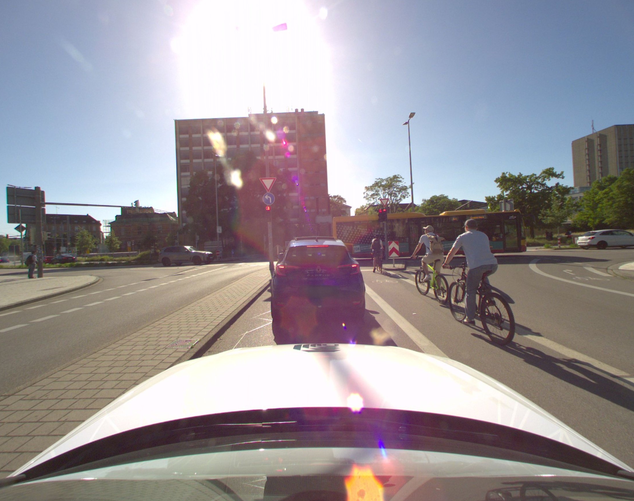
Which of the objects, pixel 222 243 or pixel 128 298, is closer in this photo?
pixel 128 298

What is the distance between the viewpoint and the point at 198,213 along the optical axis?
49.7 meters

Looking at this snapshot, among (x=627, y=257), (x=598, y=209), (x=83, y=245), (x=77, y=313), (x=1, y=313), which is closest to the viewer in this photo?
(x=77, y=313)

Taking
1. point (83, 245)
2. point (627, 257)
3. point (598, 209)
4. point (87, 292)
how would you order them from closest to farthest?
point (87, 292), point (627, 257), point (598, 209), point (83, 245)

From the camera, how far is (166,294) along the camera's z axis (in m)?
8.60

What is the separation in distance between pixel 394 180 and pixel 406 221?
165ft

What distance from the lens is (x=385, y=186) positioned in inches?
2584

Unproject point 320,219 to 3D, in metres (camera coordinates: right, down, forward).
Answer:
(0.58, -6.41, 57.89)

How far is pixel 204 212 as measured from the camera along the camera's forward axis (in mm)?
49146

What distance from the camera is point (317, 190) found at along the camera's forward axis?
79.2 m

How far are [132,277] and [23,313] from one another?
868 centimetres

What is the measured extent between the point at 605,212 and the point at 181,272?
236 ft

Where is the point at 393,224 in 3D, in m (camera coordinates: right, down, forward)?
(5.78, -1.96, 21.23)

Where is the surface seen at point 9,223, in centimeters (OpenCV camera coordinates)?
(-2004, -176, 1772)

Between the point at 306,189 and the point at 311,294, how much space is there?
76435 millimetres

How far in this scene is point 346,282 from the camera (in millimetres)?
5013

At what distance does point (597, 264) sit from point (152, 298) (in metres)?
17.7

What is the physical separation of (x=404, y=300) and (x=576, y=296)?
14.0 feet

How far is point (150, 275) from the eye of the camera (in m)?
16.3

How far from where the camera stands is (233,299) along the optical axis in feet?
22.2

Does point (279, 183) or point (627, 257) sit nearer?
point (627, 257)

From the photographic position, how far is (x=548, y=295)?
7305 mm

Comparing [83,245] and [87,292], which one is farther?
[83,245]
